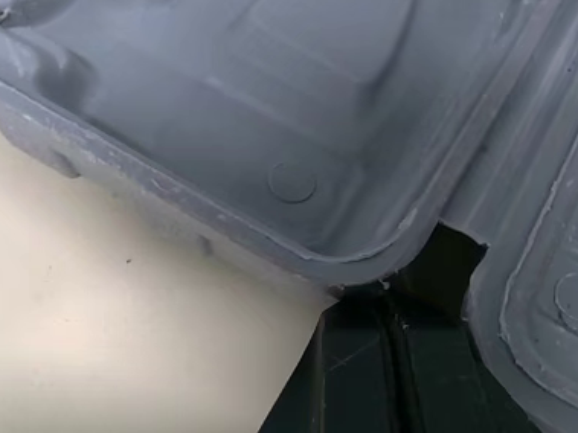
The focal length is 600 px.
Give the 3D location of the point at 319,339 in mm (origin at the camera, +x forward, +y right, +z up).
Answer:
(79, 4, -16)

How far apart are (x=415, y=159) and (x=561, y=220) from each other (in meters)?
0.03

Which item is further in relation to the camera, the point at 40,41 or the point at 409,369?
the point at 40,41

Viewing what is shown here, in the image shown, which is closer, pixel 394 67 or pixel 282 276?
pixel 282 276

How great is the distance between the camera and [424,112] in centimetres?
10.4

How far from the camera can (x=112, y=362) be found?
0.09 meters

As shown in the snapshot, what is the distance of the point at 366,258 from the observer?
0.08 meters

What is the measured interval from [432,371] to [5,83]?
73 millimetres

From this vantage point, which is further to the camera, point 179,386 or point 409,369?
point 179,386

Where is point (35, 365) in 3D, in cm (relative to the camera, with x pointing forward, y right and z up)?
(9.3, -3.9, -2.3)

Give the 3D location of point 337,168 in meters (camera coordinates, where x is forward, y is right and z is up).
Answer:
(0.100, 0.008, 0.008)

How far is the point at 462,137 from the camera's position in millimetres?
94

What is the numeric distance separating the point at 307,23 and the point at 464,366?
7.0 cm

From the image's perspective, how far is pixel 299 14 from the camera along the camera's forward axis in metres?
0.11

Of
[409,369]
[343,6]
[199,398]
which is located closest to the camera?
[409,369]

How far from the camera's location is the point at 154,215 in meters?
0.09

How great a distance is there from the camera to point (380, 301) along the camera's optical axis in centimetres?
8.4

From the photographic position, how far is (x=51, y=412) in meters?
0.09

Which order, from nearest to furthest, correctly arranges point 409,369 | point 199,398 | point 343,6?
1. point 409,369
2. point 199,398
3. point 343,6

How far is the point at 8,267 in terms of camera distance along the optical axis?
0.10 meters

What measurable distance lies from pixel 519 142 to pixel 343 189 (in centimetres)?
2.9
